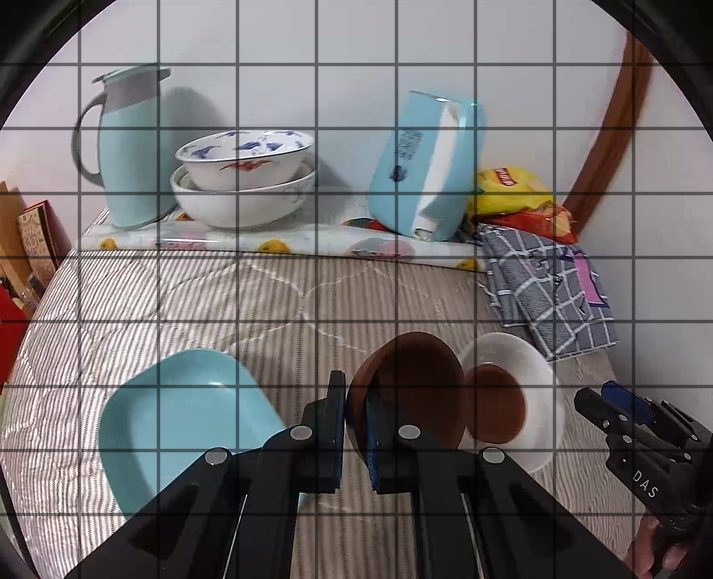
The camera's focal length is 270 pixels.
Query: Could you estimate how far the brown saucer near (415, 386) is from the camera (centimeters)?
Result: 13.4 cm.
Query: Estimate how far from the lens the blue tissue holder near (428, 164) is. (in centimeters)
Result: 28.1 cm.
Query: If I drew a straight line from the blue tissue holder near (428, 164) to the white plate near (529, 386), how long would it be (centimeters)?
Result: 26.3 cm.
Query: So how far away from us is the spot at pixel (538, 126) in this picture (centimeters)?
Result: 34.4 cm.
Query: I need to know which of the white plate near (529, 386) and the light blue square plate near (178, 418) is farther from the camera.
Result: The white plate.
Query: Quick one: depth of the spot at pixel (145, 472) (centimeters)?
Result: 13.4 cm.
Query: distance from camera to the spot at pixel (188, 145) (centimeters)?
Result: 27.1 cm.
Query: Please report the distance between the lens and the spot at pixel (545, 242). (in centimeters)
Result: 31.6 cm.
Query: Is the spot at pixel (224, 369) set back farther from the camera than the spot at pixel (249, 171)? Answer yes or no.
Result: No.
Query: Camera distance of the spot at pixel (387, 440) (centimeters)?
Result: 7.7 cm.
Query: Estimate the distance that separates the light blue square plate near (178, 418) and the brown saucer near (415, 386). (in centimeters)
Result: 17.4 cm.
